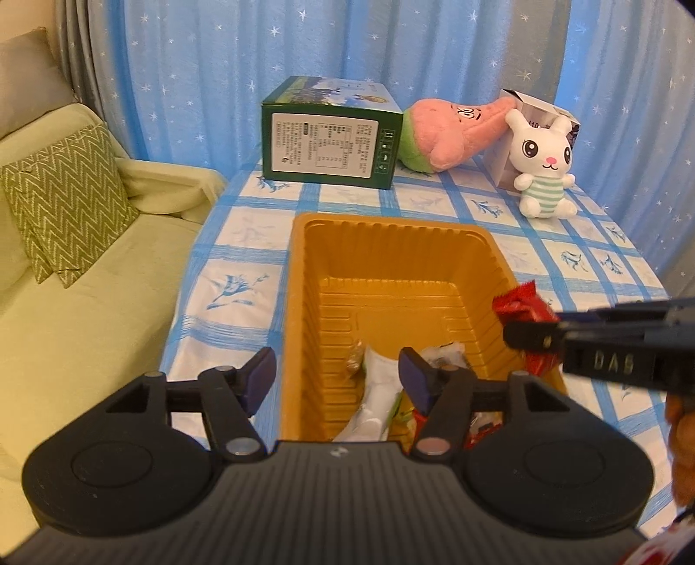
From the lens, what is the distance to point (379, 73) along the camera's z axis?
690mm

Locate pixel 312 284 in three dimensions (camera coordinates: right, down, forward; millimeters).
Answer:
(-24, 8, 291)

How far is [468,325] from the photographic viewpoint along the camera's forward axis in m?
0.319

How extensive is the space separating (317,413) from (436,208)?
35.9cm

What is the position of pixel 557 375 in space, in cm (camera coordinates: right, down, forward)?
(17.1, 7.9, 20.3)

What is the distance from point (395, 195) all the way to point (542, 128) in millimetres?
292

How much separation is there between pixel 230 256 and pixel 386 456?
1.082 feet

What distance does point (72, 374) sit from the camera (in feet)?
1.737

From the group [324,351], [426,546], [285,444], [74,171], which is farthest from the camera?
[74,171]

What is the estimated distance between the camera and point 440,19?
1.835 feet

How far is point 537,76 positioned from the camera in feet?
1.730

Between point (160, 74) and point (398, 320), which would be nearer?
point (398, 320)

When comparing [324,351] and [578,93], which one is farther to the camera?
[578,93]

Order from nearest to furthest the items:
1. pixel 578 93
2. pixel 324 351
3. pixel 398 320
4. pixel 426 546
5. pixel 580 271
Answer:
pixel 426 546 → pixel 324 351 → pixel 398 320 → pixel 580 271 → pixel 578 93

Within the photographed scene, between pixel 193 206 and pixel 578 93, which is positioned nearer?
pixel 578 93

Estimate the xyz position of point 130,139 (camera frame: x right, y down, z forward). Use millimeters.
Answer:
(-784, -510, 957)

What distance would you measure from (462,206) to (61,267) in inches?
39.78

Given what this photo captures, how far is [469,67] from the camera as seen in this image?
0.630 m

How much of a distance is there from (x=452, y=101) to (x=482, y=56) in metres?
0.152

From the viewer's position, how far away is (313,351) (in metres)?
0.247

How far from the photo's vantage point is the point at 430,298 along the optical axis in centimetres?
34.1

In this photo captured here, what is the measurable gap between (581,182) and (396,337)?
79.9 cm

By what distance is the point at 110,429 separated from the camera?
5.5cm
